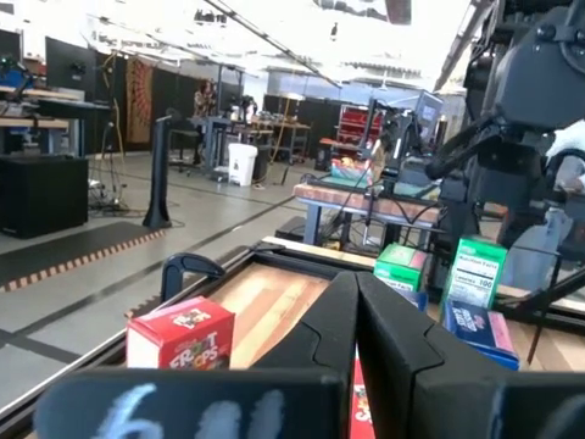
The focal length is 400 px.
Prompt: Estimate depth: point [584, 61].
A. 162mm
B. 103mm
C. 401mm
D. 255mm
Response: D. 255mm

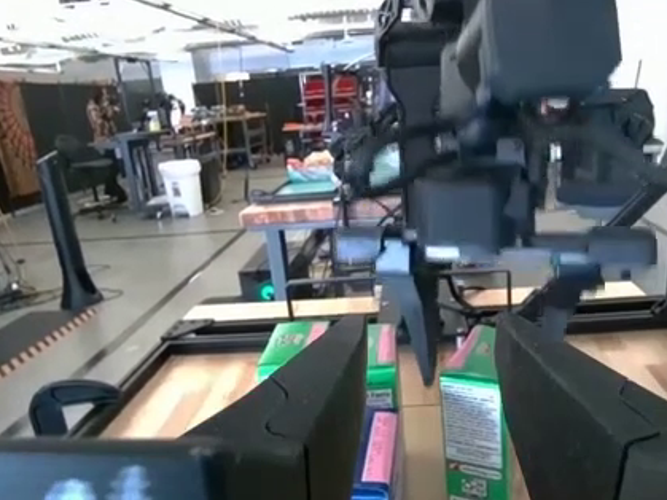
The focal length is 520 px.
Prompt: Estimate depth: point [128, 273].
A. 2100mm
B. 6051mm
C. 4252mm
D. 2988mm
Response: C. 4252mm

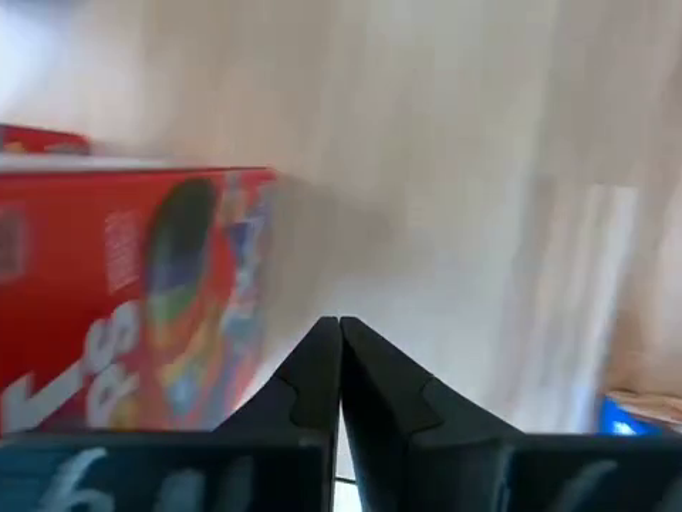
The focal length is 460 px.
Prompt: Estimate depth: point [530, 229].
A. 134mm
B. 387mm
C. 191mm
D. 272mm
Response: C. 191mm

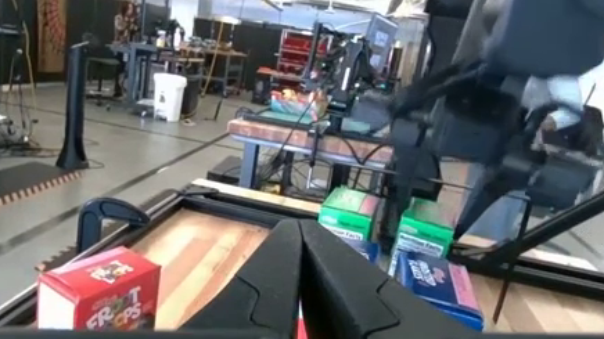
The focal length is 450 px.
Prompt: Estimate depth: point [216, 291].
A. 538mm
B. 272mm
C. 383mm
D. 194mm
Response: A. 538mm

